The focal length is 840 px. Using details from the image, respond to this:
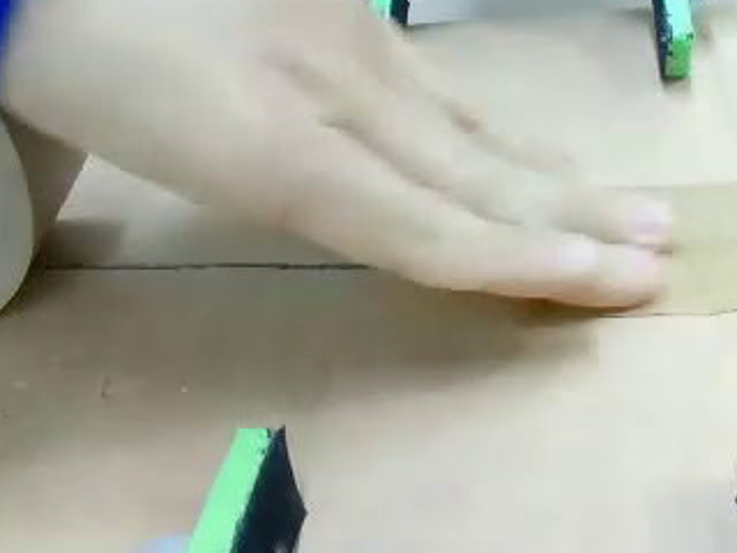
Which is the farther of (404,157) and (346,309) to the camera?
(346,309)

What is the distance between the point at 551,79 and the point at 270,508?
0.172 metres

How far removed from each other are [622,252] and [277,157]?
8.0 centimetres

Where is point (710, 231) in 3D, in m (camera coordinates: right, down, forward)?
(0.083, -0.010, 0.193)

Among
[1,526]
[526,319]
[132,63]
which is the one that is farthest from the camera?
[526,319]

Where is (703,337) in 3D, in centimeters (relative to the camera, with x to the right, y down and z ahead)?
(7.2, 1.4, 17.2)

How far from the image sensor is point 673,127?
22.3 cm

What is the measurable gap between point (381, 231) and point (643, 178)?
8.7 centimetres

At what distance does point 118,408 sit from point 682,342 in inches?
4.96

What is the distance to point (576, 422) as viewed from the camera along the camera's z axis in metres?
0.157

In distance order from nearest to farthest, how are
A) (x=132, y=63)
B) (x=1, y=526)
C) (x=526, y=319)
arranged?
(x=132, y=63) → (x=1, y=526) → (x=526, y=319)

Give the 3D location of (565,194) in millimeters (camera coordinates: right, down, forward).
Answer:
(44, -18, 184)

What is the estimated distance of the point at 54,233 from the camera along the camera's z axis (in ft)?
0.792

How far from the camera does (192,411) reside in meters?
0.180

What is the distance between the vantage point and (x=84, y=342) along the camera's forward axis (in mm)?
208

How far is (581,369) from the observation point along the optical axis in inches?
6.80

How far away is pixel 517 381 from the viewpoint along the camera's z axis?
0.570 ft

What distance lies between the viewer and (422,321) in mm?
192

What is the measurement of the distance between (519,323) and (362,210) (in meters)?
0.049

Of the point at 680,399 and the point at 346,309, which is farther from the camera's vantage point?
the point at 346,309

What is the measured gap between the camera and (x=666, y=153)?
0.216m

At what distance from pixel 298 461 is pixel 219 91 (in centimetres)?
7.3

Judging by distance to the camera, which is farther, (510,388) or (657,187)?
(657,187)
